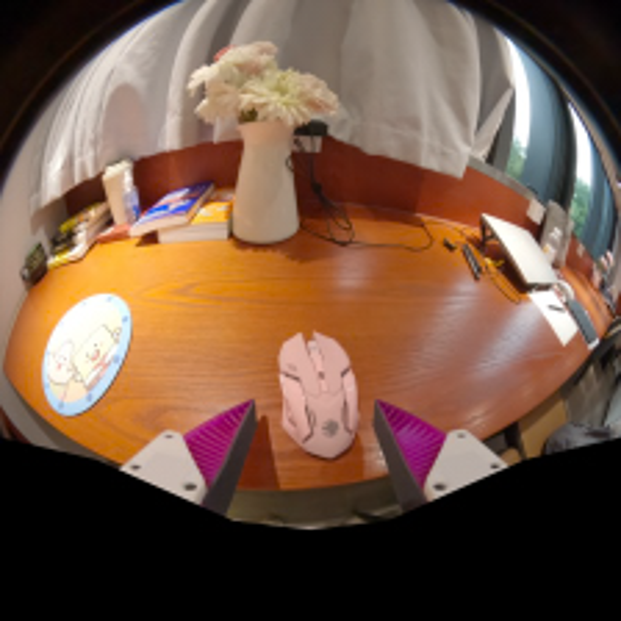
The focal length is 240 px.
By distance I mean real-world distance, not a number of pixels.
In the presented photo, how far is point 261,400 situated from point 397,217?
56.3cm

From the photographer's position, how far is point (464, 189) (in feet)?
1.86

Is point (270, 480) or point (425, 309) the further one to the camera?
point (425, 309)

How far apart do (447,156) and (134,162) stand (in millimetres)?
777

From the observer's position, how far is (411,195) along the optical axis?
59.1 centimetres

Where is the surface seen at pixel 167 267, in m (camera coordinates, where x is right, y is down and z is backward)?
(-0.239, -0.071, -0.350)

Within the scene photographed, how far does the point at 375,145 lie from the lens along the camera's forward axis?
1.212 feet

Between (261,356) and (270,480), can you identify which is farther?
(261,356)

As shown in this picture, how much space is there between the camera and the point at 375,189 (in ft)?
1.90

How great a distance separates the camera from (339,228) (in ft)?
1.58

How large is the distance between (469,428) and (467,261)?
39.9cm

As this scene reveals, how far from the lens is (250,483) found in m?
0.16

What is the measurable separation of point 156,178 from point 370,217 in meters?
0.57

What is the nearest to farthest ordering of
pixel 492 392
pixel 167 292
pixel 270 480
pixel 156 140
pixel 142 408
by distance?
pixel 270 480 < pixel 142 408 < pixel 492 392 < pixel 167 292 < pixel 156 140

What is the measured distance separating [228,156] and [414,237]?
0.49 m

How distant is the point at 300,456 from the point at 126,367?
218 mm

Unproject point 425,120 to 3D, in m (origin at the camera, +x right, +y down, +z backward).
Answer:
(0.235, -0.389, -0.334)

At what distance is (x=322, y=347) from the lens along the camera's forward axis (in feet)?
0.77

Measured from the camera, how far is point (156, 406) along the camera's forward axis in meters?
0.19

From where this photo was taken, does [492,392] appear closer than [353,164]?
Yes

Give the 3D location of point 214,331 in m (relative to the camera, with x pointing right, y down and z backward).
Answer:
(-0.113, 0.025, -0.270)

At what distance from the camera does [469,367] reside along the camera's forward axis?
26.0cm

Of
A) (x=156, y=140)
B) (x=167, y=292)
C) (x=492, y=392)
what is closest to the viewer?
(x=492, y=392)
